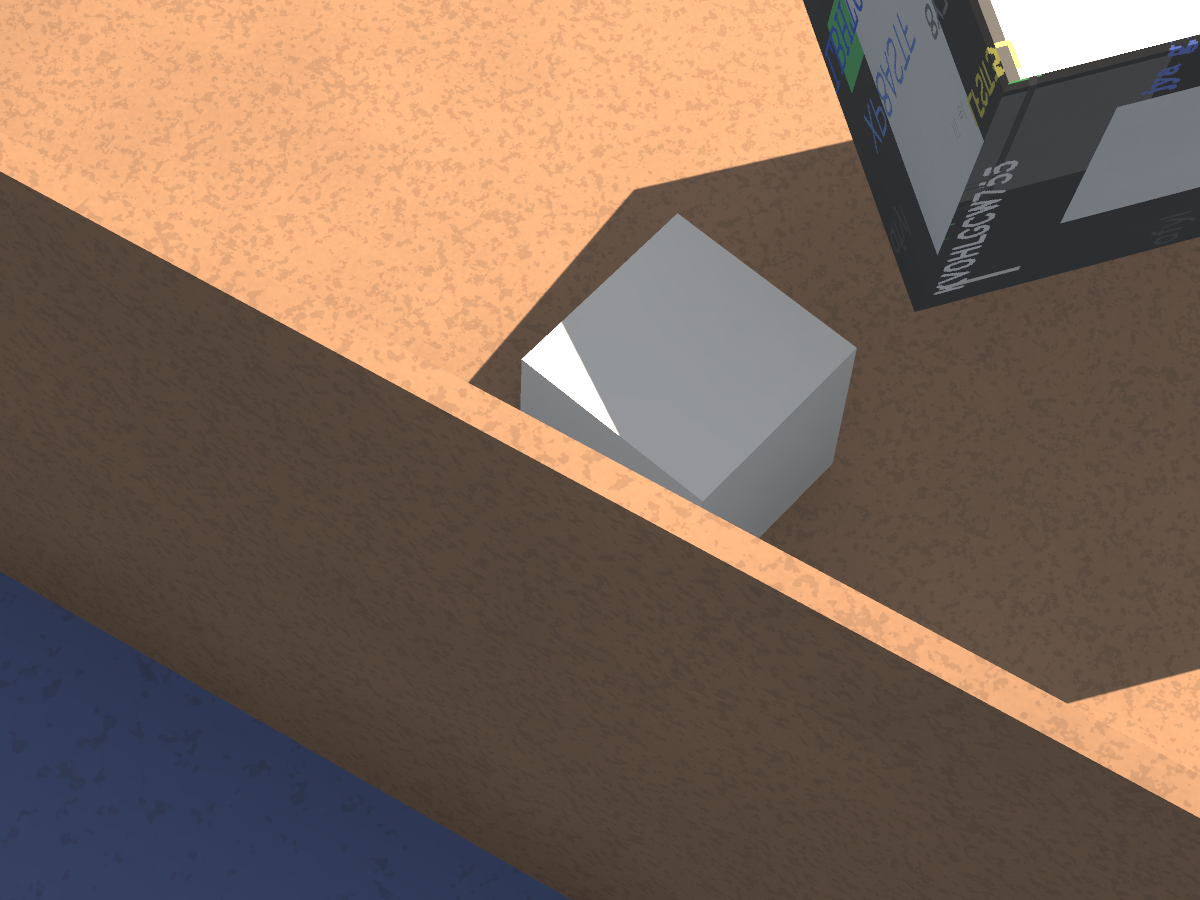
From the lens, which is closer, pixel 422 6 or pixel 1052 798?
pixel 1052 798

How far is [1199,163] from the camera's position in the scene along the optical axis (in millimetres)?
422

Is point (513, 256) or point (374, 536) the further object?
point (513, 256)

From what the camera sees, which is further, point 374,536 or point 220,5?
point 220,5

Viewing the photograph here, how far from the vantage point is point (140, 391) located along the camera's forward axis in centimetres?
37.5

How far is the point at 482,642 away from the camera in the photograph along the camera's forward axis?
379mm

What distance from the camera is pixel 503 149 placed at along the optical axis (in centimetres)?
49.4

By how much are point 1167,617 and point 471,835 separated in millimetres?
109

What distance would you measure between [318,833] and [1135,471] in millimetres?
136

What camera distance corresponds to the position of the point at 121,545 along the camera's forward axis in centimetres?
42.1

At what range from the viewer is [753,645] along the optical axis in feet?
1.111

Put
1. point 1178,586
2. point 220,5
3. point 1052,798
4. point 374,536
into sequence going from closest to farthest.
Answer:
point 1052,798 < point 374,536 < point 1178,586 < point 220,5

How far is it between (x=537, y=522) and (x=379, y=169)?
15.9 cm

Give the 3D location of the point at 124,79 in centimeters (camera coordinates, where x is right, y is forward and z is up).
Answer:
(-7.7, 49.8, 6.0)

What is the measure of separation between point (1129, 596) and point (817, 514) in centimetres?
4.8

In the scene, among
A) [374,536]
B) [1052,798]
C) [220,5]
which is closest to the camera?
[1052,798]

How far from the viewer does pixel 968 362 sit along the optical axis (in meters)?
0.477

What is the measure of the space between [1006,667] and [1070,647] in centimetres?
1.0

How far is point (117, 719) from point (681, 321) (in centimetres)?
10.0

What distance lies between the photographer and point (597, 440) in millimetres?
436

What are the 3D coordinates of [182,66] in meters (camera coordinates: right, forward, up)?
(-0.068, 0.500, 0.063)

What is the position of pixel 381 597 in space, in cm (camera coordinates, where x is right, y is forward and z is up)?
(-2.7, 38.5, -1.9)

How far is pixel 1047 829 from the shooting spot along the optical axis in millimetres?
335
